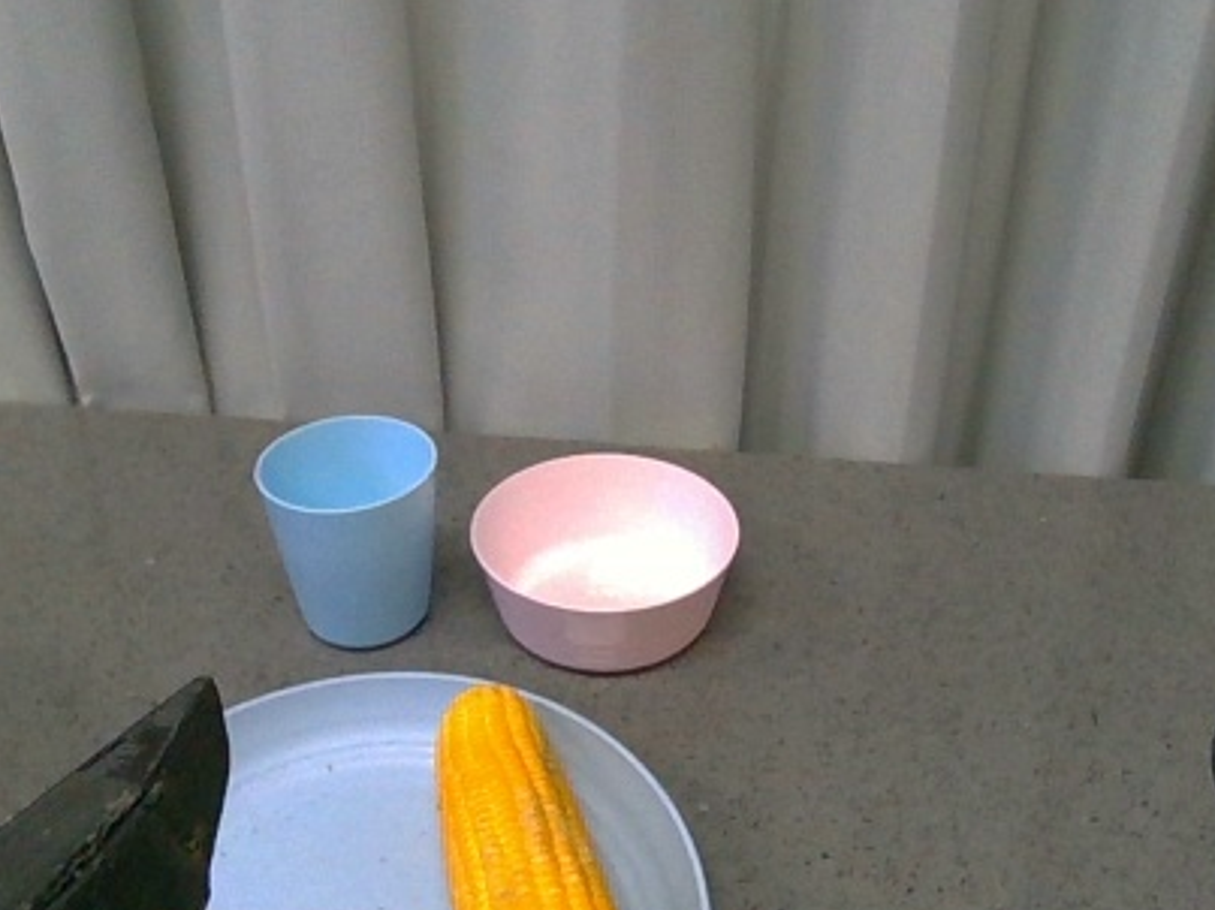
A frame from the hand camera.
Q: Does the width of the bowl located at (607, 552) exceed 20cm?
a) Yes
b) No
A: b) No
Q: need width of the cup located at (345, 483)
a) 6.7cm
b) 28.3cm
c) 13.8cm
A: a) 6.7cm
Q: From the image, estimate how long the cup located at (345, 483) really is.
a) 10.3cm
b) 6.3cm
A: a) 10.3cm
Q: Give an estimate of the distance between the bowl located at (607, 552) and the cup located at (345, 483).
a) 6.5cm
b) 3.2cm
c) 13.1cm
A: c) 13.1cm
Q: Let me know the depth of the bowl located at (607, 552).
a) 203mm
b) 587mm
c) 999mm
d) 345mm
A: b) 587mm
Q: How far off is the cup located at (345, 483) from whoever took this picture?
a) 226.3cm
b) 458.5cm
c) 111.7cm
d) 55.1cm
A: d) 55.1cm
